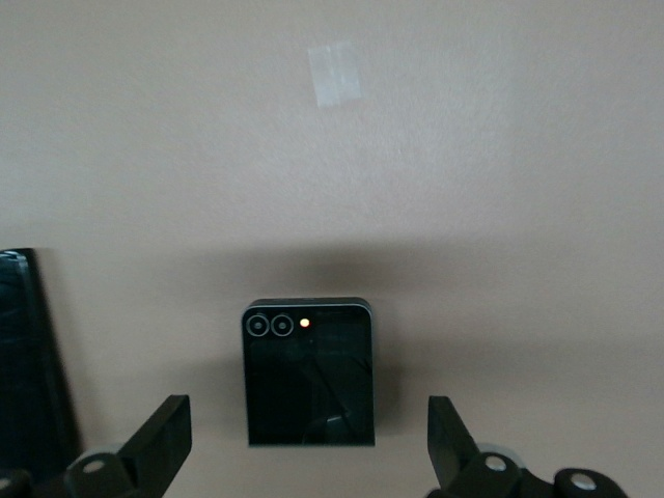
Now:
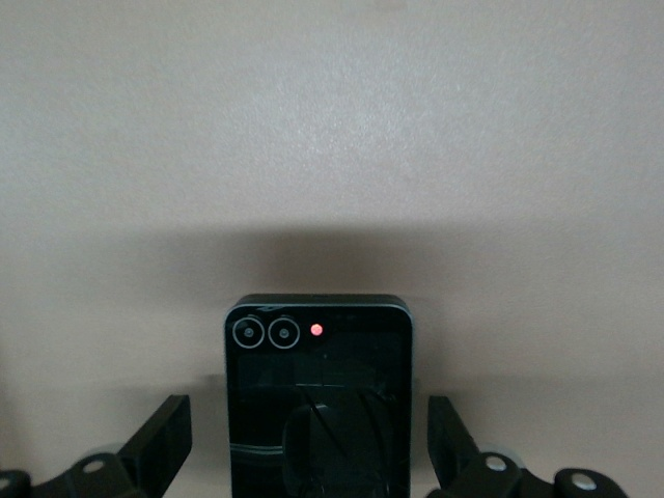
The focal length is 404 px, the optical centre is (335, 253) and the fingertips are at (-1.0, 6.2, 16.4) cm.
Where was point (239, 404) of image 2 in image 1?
[252, 376]
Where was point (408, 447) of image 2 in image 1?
[372, 406]
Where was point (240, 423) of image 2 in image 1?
[253, 390]
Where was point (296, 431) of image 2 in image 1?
[294, 394]
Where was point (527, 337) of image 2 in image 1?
[459, 327]
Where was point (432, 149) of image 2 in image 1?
[382, 195]
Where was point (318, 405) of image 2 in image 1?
[308, 372]
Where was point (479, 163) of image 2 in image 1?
[417, 203]
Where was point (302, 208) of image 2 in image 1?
[294, 236]
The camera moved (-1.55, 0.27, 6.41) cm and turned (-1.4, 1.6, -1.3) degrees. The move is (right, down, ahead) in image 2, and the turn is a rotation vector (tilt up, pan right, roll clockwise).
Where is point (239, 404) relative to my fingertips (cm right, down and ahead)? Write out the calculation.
Same point in image 1: (252, 376)
Lens distortion: small
With the camera's turn undone = (252, 376) rotated by (1.4, -1.6, 1.3) degrees = (238, 364)
Disparity in y = 364 - 404 = -40 px
Pixels from centre = 364 - 253 = 111 px
Depth = (focal length × move down - pixels from centre × move ahead) / disparity = (404 × 0.27 - 111 × 6.41) / (-40) = (109.08 - 711.51) / (-40) = -602.43 / (-40) = 15.1 cm
Right of the camera = (x - centre x) × depth / focal length = (239 - 335) × 15.1 / 404 = -3.6 cm
Down from the camera = (y - centre y) × depth / focal length = (404 - 253) × 15.1 / 404 = 5.6 cm
Offset = (right, down, depth) - fingertips = (-3.6, 5.6, 15.1) - (-1.0, 6.2, 16.4) = (-2.6, -0.6, -1.3) cm
Between the fingers? maybe
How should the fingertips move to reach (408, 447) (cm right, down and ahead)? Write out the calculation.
Same point in image 1: (372, 406)
Lens distortion: small
With the camera's turn undone = (372, 406) rotated by (1.4, -1.6, 1.3) degrees = (357, 395)
Disparity in y = 395 - 447 = -52 px
Pixels from centre = 395 - 253 = 142 px
Depth = (focal length × move down - pixels from centre × move ahead) / disparity = (404 × 0.27 - 142 × 6.41) / (-52) = (109.08 - 910.22) / (-52) = -801.14 / (-52) = 15.4 cm
Right of the camera = (x - centre x) × depth / focal length = (408 - 335) × 15.4 / 404 = 2.8 cm
Down from the camera = (y - centre y) × depth / focal length = (447 - 253) × 15.4 / 404 = 7.4 cm
Offset = (right, down, depth) - fingertips = (2.8, 7.4, 15.4) - (-1.0, 6.2, 16.4) = (3.8, 1.2, -1.0) cm
Between the fingers? maybe
